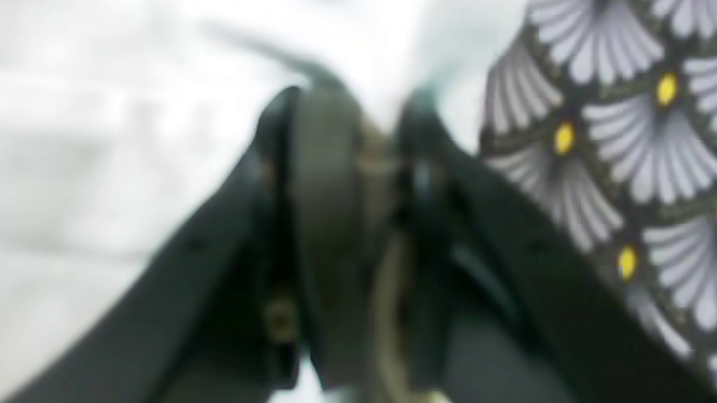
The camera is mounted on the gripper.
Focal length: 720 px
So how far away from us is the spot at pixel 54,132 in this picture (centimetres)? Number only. 12.5
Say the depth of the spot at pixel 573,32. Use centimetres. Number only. 15.3
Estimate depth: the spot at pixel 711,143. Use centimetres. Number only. 15.2
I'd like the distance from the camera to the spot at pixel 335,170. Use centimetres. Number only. 9.4
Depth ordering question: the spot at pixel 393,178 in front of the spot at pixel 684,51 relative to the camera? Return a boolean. true
